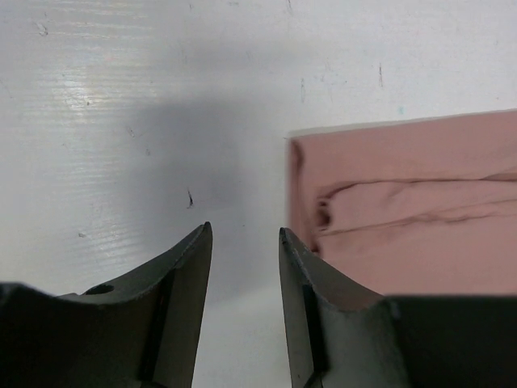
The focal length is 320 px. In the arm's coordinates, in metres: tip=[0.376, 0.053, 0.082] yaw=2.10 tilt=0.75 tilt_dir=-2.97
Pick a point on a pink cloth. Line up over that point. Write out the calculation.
Pink cloth: pixel (406, 206)
Spot straight below the gripper: (217, 203)
Gap right in the image ≈ 0.157 m
Gap up in the image ≈ -0.011 m
Image right, in the arm's axes = (cos(yaw), sin(yaw)) = (cos(2.10), sin(2.10)) = (-0.505, 0.863)
Image up, in the arm's axes = (-sin(yaw), cos(yaw)) = (-0.863, -0.505)
Move = gap right × image right + gap up × image up = 0.157 × (-0.505, 0.863) + (-0.011) × (-0.863, -0.505) = (-0.070, 0.141) m
Target = tip + move = (0.376, 0.053) + (-0.070, 0.141) = (0.306, 0.194) m
Distance to move = √((-0.070)² + 0.141²) = 0.157 m
Lined up before moving (within 0.02 m)? 0.157 ≥ 0.02, so no
